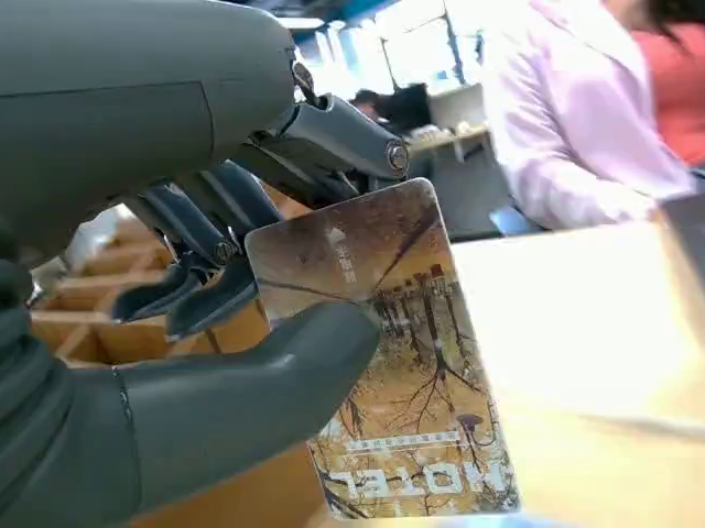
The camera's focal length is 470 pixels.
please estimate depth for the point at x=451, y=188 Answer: 249 cm
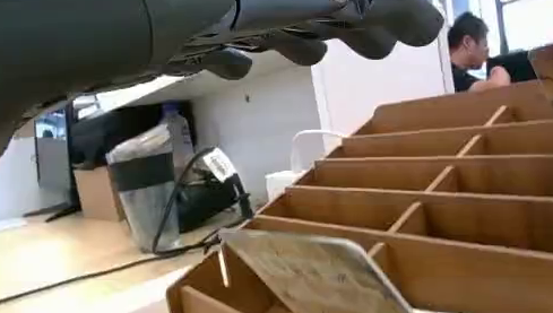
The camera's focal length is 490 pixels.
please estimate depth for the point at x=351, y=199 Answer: 22 cm
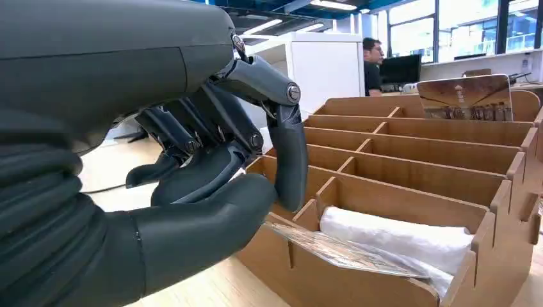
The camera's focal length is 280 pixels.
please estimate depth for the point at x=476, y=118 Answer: 18 cm
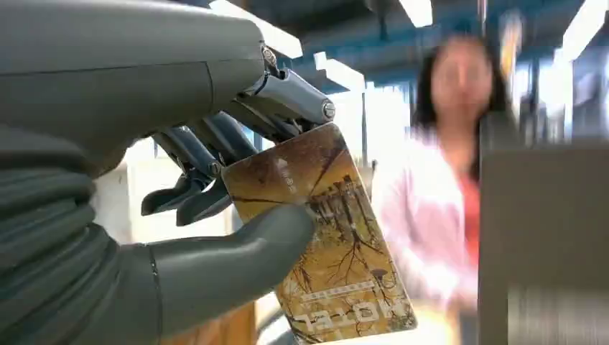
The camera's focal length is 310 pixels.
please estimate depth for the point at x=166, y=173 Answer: 52 cm
